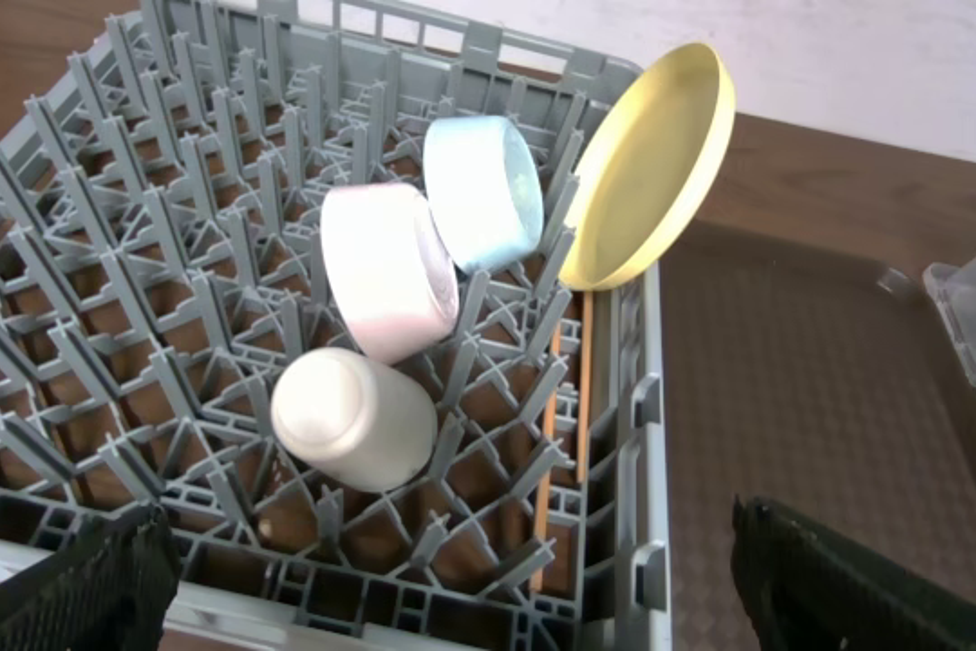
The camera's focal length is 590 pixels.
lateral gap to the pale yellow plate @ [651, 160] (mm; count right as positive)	152
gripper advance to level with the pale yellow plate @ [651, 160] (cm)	37.2
